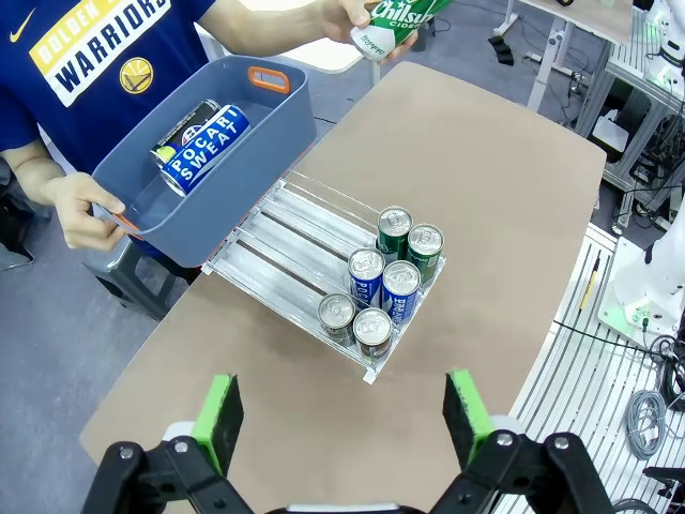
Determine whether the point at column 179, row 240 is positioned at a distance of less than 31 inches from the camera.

yes

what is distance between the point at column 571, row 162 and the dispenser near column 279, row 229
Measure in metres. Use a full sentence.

The point at column 571, row 162 and the dispenser near column 279, row 229 are 0.662 metres apart.

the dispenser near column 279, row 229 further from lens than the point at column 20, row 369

no

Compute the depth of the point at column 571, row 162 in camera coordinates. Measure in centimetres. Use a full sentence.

The depth of the point at column 571, row 162 is 75.6 centimetres.

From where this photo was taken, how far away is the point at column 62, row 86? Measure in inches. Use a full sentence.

Seen from the camera, the point at column 62, row 86 lies at a depth of 16.5 inches.

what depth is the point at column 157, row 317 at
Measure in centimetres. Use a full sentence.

Seen from the camera, the point at column 157, row 317 lies at a depth of 158.5 centimetres.

